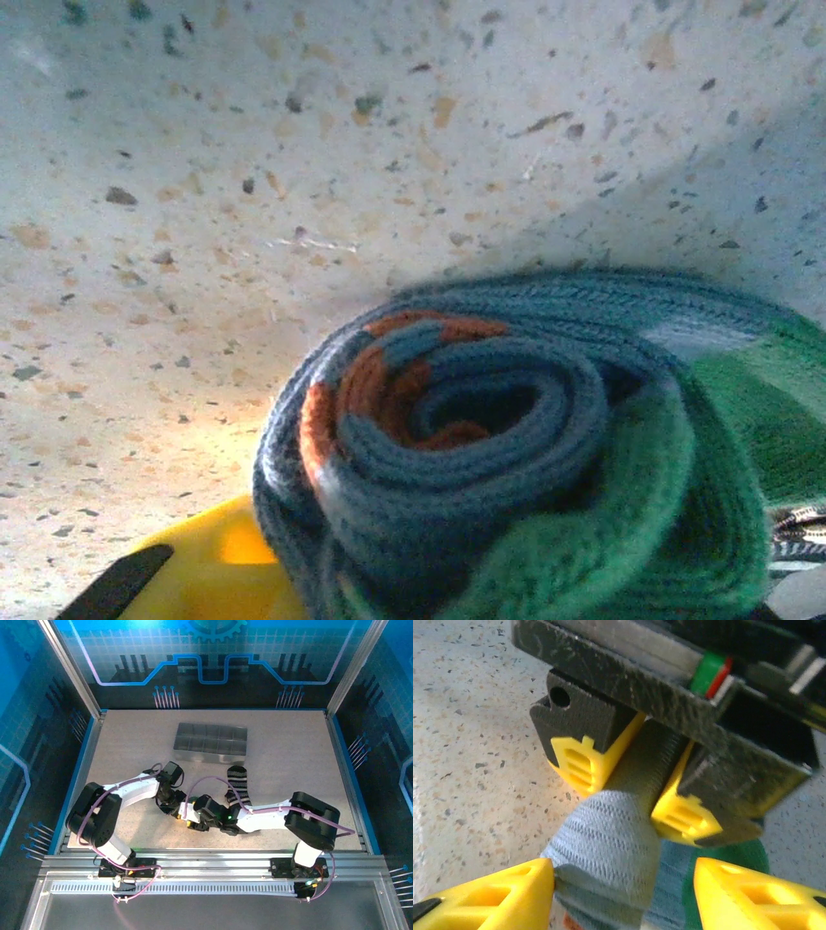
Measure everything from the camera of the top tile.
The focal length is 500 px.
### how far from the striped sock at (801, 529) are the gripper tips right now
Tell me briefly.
The straight-line distance between the gripper tips and the striped sock at (801, 529) is 7.3 inches.

